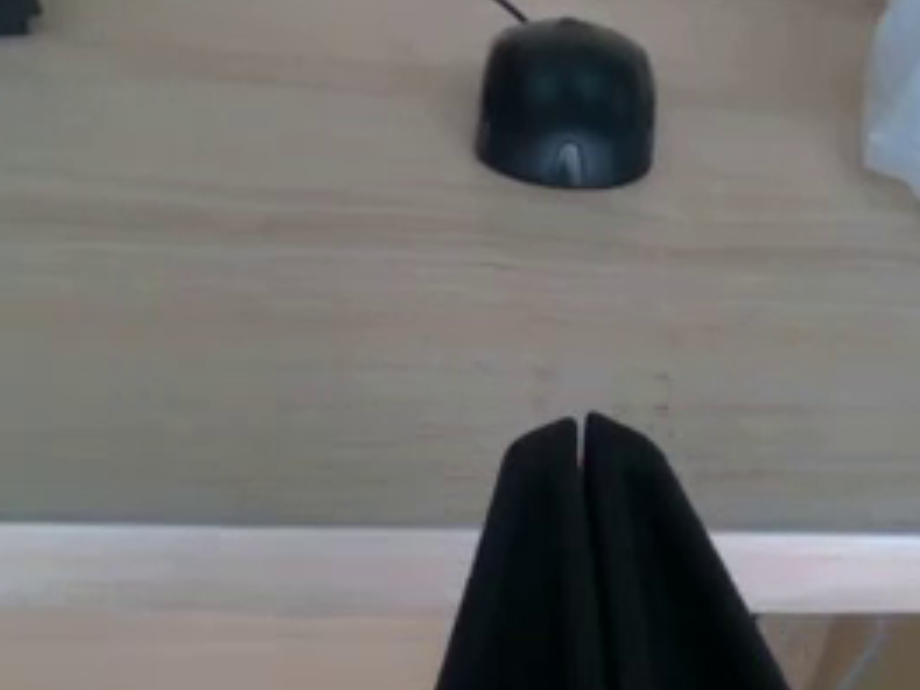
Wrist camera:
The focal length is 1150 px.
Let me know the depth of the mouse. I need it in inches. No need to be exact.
About 13 inches.
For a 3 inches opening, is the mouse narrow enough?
Yes.
